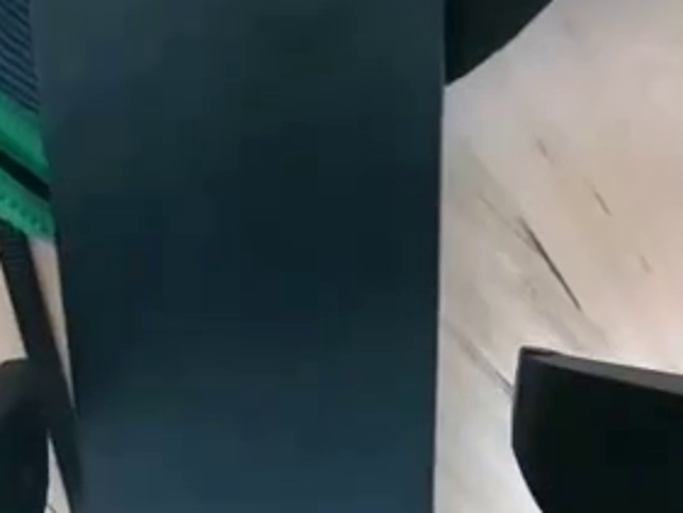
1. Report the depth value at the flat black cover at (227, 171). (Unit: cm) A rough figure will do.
8
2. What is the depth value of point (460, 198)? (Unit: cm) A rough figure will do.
12
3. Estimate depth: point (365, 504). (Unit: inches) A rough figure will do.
4
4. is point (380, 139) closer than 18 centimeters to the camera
yes
